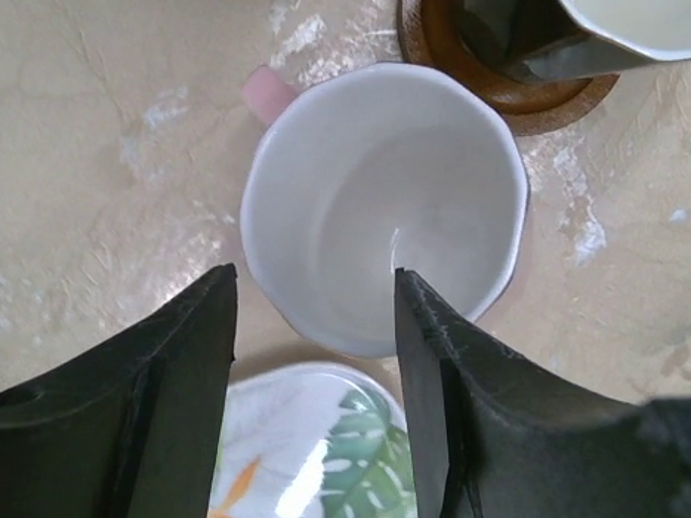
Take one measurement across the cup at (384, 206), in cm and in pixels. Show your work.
Real size: about 8.7 cm
Edges: (384, 64), (384, 355)
Size in pixels = 355 - 64 = 291 px
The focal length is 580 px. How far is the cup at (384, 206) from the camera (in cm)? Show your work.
Distance from the camera = focal length * real size / size in pixels = 580 * 8.7 / 291 = 17.3 cm
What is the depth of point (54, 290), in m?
0.26
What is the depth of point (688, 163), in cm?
28.3
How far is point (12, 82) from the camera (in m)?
0.26
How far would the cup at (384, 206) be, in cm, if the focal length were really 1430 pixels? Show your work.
Distance from the camera = focal length * real size / size in pixels = 1430 * 8.7 / 291 = 42.8 cm
